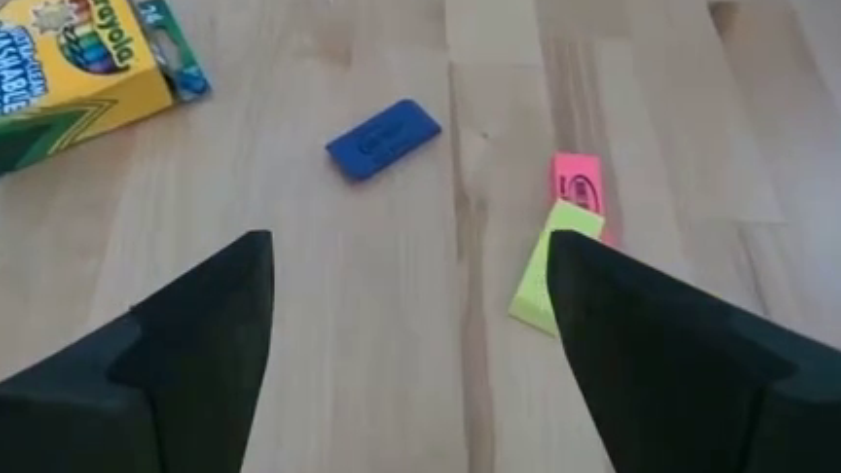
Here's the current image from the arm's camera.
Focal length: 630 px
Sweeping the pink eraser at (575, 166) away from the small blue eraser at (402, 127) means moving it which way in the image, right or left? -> Right.
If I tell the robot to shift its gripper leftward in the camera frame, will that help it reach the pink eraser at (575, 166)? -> No.
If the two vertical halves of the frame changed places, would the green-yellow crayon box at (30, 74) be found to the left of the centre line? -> No.
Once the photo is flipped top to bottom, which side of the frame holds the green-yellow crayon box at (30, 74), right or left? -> Left.
